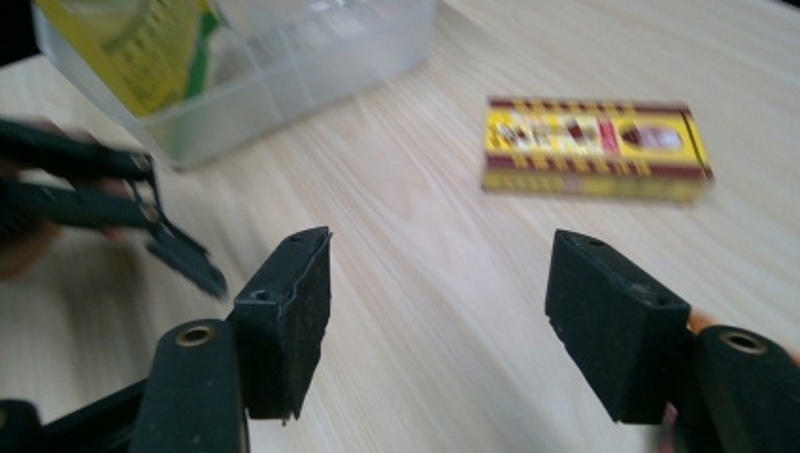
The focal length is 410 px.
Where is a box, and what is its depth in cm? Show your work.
Pixel: (600, 148)
Edges: (485, 141), (705, 154)
Size in the image = √((705 − 485)² + (154 − 141)²) = 220 px
Real size ≈ 12.0 cm
Distance from the camera = focal length × real size ÷ size in the image = 410 × 12.0 ÷ 220 = 22.4 cm
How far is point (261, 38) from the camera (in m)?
0.360
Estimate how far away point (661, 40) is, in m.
0.320
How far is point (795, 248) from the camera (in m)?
0.216
